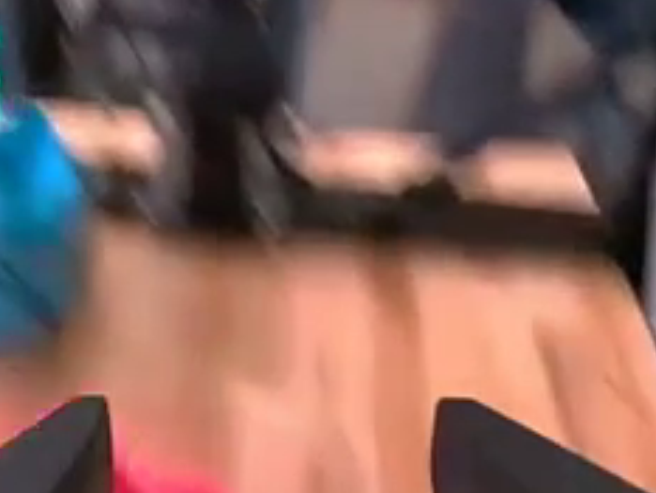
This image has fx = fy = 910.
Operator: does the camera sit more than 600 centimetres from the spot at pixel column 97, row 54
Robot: no
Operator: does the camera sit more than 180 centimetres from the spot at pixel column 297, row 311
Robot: no
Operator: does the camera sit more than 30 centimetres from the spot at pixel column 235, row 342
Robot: yes
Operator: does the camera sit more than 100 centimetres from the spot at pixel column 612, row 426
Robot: no
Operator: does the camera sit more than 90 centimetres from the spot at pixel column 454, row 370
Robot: no
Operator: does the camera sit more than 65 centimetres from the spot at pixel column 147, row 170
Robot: yes
